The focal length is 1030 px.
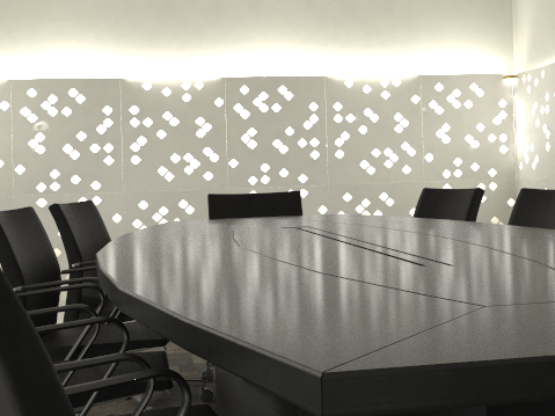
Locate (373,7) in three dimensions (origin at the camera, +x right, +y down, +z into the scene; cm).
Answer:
(59, -124, 628)

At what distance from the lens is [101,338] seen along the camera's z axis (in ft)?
9.79

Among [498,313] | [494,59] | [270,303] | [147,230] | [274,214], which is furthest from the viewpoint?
[494,59]

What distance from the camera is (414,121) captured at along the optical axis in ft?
20.3

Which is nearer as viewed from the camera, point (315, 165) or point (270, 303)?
point (270, 303)

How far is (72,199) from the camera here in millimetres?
5948

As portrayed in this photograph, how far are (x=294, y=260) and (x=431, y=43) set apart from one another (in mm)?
4470

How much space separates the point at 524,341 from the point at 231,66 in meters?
5.26

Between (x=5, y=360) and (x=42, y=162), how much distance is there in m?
5.07

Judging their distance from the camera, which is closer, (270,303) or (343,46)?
(270,303)

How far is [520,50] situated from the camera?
6299 mm

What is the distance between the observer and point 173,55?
6.12m

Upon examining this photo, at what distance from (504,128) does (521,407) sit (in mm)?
5194

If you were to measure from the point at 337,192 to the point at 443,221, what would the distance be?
274 centimetres

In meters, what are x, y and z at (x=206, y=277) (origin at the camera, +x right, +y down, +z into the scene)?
(-0.12, 0.12, 1.82)

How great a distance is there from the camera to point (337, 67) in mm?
6258

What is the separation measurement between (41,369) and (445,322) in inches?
18.0

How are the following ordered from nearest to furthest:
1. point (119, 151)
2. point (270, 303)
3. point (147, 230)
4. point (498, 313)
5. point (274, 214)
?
point (498, 313) < point (270, 303) < point (147, 230) < point (274, 214) < point (119, 151)

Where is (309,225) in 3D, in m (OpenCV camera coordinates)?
(0.11, 0.06, 3.49)

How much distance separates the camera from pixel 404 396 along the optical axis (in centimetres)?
93

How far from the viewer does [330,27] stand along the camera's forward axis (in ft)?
20.5

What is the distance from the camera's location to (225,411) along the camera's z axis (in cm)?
249
